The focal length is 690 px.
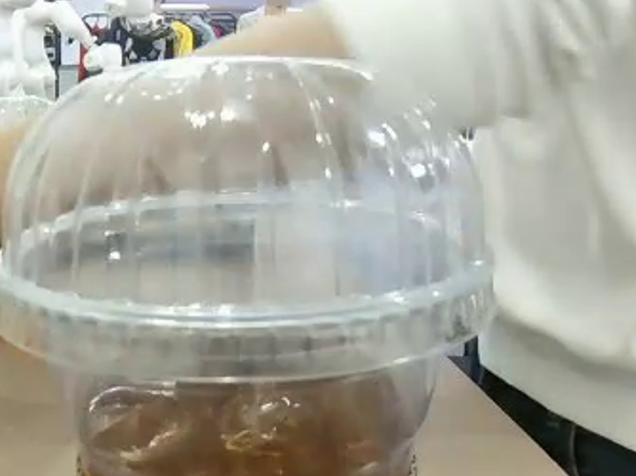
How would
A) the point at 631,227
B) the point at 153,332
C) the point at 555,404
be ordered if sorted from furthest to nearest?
1. the point at 555,404
2. the point at 631,227
3. the point at 153,332

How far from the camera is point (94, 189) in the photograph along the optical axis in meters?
0.09

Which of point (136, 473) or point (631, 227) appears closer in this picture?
point (136, 473)

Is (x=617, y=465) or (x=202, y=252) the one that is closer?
(x=202, y=252)

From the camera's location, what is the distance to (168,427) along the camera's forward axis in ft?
0.29

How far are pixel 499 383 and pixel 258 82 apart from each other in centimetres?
43.9

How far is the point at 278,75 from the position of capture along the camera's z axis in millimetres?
97

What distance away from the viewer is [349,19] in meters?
0.31

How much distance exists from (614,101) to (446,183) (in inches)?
13.31

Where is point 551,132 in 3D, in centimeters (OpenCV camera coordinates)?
(15.1, -7.1, 43.0)

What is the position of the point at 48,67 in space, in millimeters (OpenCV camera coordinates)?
(-1207, -812, 2944)

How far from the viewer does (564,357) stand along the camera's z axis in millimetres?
433

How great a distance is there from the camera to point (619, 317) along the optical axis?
39.7 centimetres

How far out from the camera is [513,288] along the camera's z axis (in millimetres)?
467

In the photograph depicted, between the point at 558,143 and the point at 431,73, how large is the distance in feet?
0.48

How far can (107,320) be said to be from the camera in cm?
8.3

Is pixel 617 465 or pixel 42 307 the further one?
pixel 617 465

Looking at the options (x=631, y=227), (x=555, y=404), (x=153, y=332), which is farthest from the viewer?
(x=555, y=404)

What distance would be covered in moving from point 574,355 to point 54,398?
1.071 ft

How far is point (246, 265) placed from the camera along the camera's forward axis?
8.5 centimetres

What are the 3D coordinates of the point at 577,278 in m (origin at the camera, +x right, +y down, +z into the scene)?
(0.168, 0.022, 0.425)

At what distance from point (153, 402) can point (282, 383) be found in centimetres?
1.8

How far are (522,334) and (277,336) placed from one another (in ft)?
1.35
